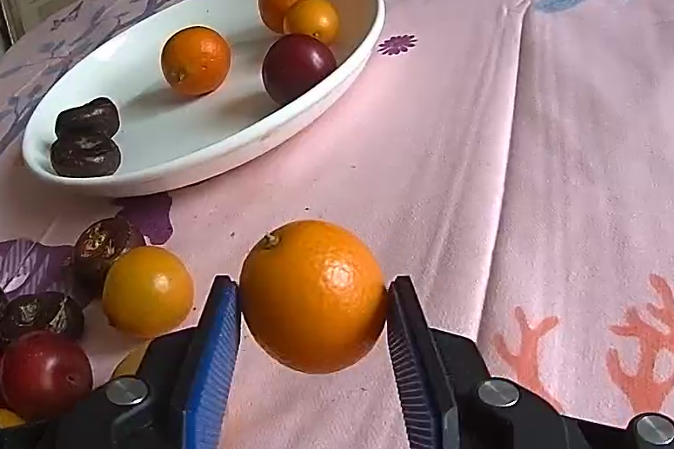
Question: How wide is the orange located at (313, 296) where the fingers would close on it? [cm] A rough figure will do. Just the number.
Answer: 3

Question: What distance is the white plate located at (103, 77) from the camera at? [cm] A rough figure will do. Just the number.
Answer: 40

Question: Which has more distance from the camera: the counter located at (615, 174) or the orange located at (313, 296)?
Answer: counter

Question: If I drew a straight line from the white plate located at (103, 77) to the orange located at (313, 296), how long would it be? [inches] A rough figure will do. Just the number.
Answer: 14

